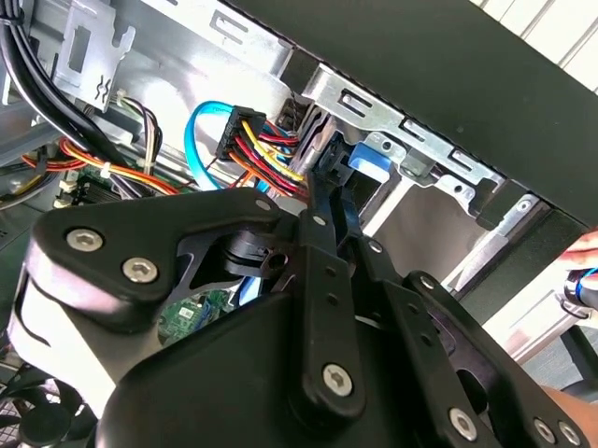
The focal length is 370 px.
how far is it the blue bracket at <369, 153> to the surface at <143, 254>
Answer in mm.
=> Approx. 97 mm
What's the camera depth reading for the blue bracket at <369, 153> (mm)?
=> Approx. 143 mm
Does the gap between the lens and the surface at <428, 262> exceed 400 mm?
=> No
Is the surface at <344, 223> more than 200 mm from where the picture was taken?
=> No
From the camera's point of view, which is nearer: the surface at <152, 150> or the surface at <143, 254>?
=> The surface at <143, 254>
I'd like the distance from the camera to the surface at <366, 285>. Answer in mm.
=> Approx. 110 mm
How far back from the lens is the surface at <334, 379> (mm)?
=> Approx. 64 mm
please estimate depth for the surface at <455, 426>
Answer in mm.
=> Approx. 64 mm
